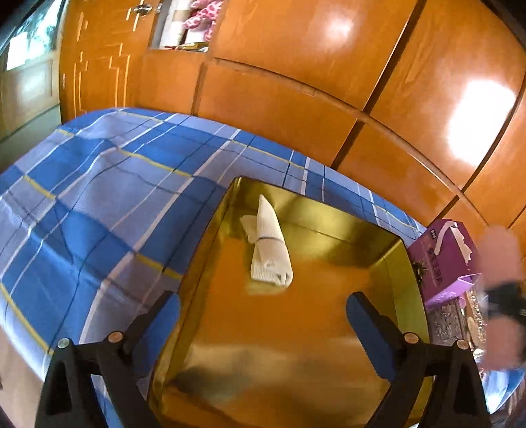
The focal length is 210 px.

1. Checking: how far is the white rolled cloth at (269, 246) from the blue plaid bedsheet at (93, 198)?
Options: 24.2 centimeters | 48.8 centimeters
24.2 centimeters
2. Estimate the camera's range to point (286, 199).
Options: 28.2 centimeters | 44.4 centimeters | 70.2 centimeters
28.2 centimeters
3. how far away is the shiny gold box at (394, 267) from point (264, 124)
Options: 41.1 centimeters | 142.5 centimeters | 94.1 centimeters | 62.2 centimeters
41.1 centimeters
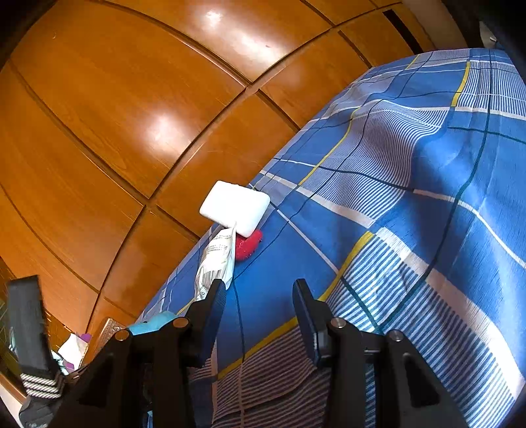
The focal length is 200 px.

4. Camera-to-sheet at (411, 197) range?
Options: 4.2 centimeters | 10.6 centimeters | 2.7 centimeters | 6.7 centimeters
10.6 centimeters
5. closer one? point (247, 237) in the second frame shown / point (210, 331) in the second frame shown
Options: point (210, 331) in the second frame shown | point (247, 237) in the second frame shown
point (210, 331) in the second frame shown
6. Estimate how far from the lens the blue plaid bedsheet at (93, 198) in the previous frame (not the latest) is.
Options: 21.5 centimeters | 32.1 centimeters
21.5 centimeters
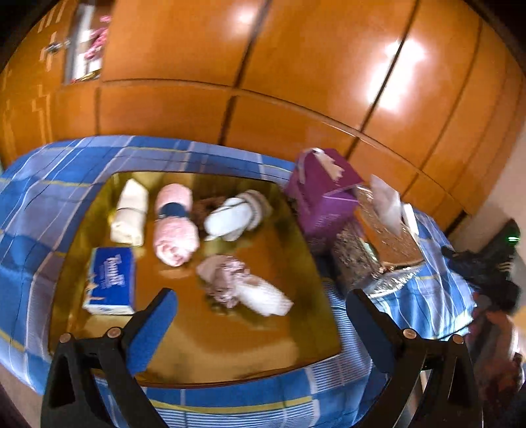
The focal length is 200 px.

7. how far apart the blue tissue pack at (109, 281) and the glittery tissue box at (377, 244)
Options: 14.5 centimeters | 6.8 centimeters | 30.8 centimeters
30.8 centimeters
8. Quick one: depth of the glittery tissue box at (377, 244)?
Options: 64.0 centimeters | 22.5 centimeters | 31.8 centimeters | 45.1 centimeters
22.5 centimeters
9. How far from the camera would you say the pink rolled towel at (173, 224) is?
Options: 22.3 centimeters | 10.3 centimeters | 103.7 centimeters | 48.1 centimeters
22.3 centimeters
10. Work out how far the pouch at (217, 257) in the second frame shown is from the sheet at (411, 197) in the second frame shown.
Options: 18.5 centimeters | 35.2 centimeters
18.5 centimeters
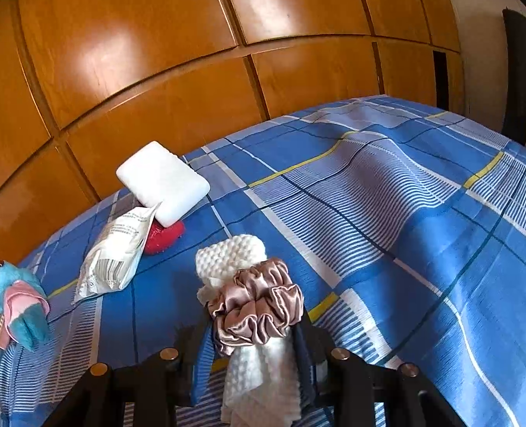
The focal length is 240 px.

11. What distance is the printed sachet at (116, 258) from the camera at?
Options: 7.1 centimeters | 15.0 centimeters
15.0 centimeters
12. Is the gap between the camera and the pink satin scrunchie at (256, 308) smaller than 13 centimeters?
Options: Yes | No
Yes
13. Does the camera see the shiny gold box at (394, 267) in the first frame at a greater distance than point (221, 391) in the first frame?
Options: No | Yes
Yes
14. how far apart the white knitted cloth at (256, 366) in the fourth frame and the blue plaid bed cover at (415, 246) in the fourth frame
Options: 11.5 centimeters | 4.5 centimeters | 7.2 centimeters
11.5 centimeters
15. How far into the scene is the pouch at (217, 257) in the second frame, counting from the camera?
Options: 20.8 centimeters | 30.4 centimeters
20.8 centimeters
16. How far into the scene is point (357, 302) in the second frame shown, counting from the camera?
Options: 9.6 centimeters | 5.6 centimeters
9.6 centimeters
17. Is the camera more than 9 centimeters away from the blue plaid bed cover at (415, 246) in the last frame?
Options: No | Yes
Yes
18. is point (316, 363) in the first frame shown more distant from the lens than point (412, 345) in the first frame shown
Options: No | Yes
Yes
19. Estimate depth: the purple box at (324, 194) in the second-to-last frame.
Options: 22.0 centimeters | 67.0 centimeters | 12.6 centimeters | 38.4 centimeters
22.0 centimeters
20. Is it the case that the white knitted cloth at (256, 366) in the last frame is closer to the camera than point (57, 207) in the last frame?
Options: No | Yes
Yes
